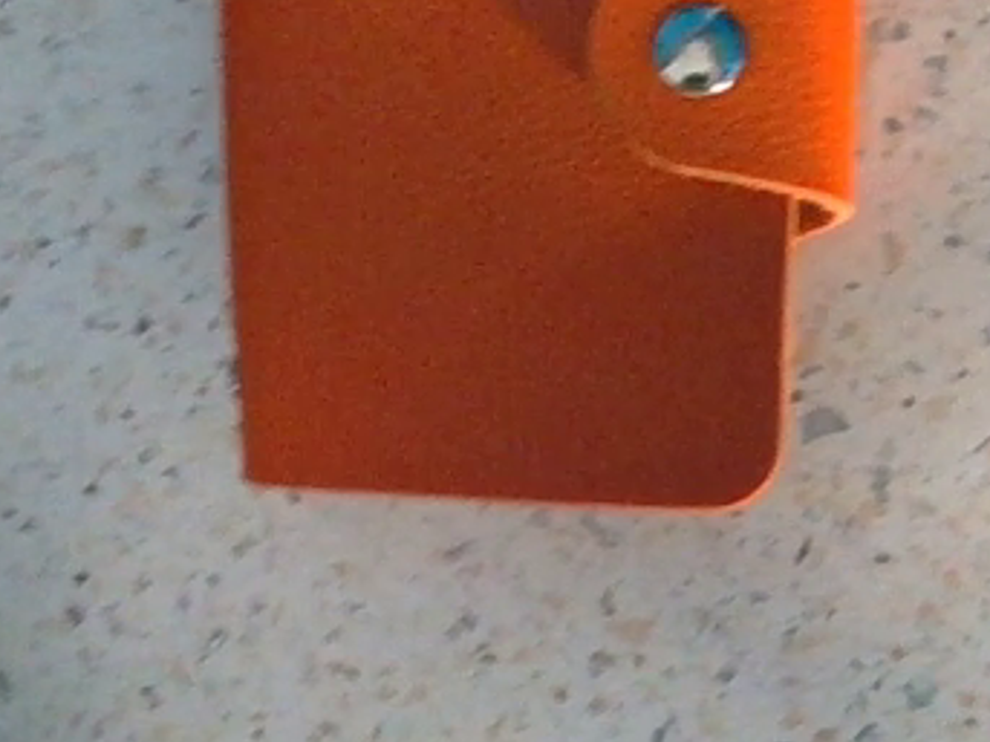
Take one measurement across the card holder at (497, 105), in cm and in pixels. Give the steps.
Actual size ≈ 7.5 cm
Edges: (223, 103), (858, 103)
Size in pixels = 858 - 223 = 635 px
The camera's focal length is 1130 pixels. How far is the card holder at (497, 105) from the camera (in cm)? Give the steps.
Depth = focal length * actual size / size in pixels = 1130 * 7.5 / 635 = 13.3 cm
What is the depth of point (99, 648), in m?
0.178
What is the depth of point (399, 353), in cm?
13.6
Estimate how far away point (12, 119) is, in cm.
17.3
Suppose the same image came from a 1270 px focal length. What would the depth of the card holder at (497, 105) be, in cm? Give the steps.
Depth = focal length * actual size / size in pixels = 1270 * 7.5 / 635 = 15.0 cm
